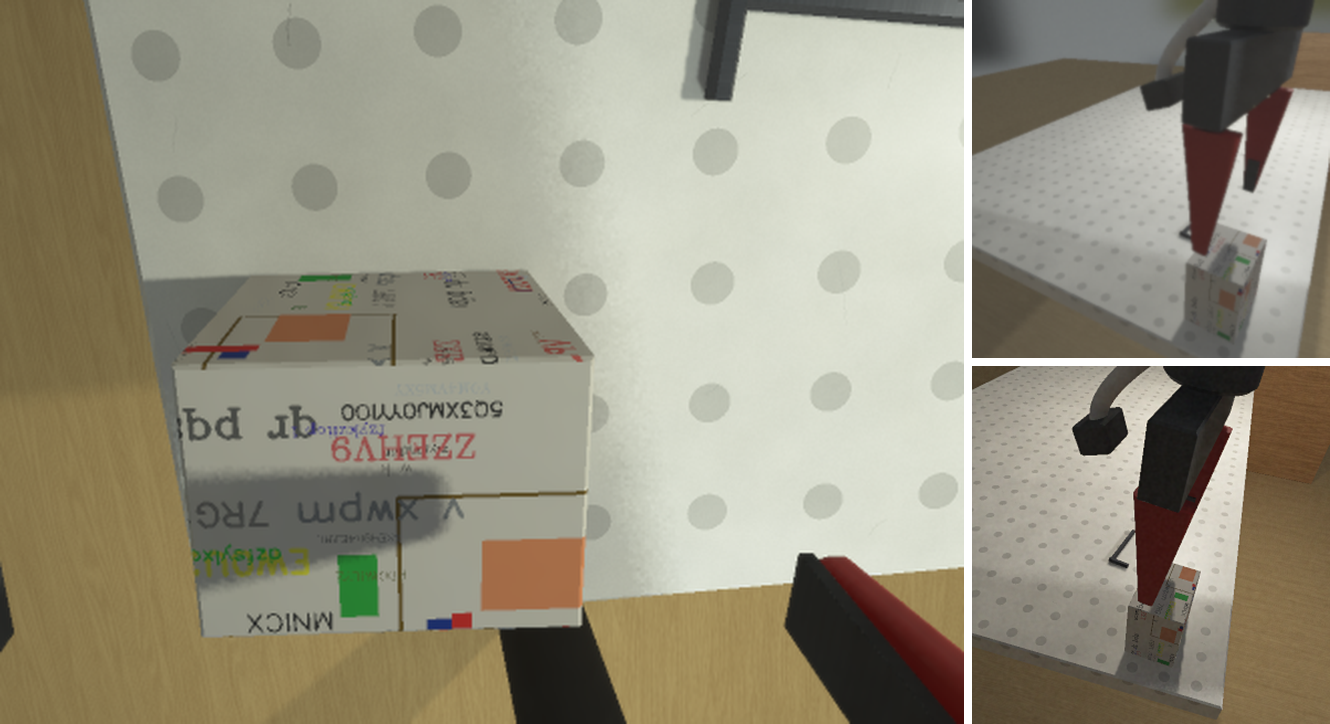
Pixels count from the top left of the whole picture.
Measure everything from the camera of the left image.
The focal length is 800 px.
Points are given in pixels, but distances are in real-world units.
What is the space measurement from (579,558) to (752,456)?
0.110 m

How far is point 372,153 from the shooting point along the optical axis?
0.209 m

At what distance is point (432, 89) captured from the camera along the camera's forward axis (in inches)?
8.10

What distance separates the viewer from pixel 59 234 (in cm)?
77.9

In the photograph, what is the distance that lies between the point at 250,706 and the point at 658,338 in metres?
0.913

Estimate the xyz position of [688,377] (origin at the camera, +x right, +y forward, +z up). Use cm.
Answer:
(5.9, 23.6, -0.4)

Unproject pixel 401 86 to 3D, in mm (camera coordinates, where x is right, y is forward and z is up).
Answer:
(-21, 205, 71)

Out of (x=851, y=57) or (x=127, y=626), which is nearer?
(x=851, y=57)

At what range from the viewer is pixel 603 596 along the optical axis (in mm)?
256

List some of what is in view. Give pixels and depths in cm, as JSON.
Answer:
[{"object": "hex key", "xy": [848, 9], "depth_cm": 20.4}, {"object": "box", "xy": [386, 455], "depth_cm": 14.6}]

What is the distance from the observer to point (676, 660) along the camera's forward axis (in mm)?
1001

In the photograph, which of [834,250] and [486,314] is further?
[834,250]

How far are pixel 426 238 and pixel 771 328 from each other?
0.102 meters

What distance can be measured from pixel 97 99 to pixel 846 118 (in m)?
0.727

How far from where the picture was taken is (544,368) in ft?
0.472

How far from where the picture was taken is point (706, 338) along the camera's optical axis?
9.19 inches

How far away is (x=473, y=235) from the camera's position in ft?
0.715

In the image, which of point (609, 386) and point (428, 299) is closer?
point (428, 299)
